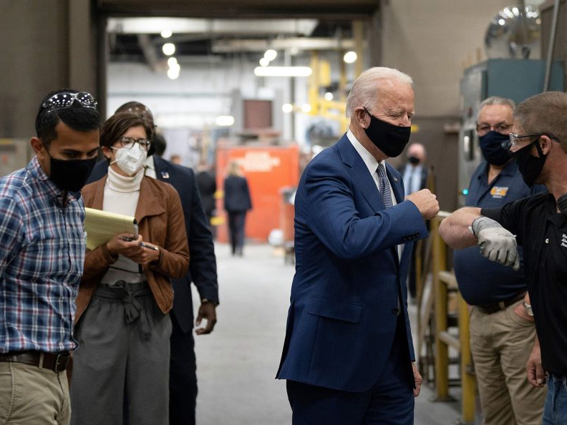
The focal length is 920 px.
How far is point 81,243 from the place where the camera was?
273 centimetres

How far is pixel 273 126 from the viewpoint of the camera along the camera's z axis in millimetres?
25276

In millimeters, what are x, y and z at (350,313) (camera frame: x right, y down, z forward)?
(198, 299, 2724)

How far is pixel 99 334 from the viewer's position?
353cm

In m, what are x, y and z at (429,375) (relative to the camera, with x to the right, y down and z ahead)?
(1.08, 1.21, 6.81)

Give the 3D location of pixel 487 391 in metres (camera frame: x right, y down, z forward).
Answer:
(0.90, 0.79, 4.04)

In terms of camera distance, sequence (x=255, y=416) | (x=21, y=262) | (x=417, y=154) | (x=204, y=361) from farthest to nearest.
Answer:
(x=417, y=154) → (x=204, y=361) → (x=255, y=416) → (x=21, y=262)

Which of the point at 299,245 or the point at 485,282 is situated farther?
the point at 485,282

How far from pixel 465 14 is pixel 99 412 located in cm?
937

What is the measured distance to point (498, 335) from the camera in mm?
3877

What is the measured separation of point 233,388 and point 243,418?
858mm

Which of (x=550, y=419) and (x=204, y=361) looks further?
(x=204, y=361)

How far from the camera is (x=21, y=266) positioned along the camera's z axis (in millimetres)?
2523

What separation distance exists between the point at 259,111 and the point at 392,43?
13.7 metres

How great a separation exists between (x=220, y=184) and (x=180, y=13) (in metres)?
11.4

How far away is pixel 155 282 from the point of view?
3652mm

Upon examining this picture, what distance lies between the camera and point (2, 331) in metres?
2.49

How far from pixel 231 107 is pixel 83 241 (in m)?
23.9

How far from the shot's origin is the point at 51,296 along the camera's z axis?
257 cm

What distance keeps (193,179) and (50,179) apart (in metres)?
1.81

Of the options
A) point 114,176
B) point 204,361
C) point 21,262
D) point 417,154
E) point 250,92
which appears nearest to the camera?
point 21,262

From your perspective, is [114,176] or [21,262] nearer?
[21,262]

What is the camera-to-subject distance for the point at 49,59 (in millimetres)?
11508
